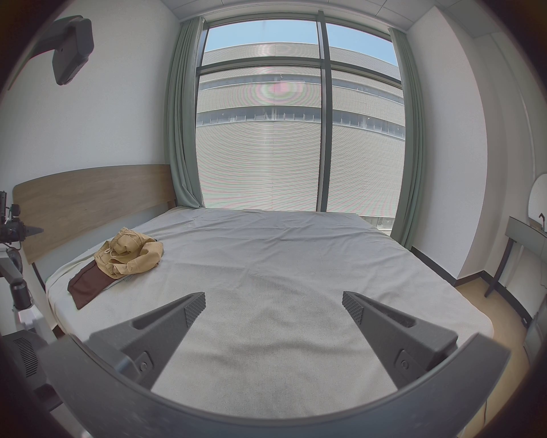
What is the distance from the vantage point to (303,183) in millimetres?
1535

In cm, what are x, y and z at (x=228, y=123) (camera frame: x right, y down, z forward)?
(-46.3, -98.8, 133.9)

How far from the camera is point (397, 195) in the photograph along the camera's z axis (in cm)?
136.8

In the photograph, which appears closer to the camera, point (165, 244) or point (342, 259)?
point (342, 259)

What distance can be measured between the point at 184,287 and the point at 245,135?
1444 millimetres

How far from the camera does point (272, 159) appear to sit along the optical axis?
1.459 metres

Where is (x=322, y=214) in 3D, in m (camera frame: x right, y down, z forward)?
(0.458, -0.042, 1.338)

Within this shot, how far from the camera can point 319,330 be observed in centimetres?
31.0

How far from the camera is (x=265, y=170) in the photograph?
1.492 metres

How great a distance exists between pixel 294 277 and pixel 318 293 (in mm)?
111

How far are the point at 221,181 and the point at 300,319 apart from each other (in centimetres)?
148.4

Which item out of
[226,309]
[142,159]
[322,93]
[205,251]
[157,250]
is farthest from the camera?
[322,93]

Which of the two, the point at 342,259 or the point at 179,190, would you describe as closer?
the point at 342,259

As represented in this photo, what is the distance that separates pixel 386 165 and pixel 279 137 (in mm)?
1186

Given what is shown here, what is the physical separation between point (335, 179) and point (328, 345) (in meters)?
1.411

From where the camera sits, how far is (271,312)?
374 millimetres

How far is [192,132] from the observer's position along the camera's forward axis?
124.6cm

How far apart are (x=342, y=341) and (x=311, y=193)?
1.436m

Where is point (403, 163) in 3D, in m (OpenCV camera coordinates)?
(1.459, -0.624, 1.259)

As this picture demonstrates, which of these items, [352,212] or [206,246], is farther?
[352,212]

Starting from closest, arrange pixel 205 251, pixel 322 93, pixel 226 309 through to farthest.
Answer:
pixel 226 309 < pixel 205 251 < pixel 322 93

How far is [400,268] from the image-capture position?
0.520m

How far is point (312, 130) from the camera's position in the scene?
1.366m
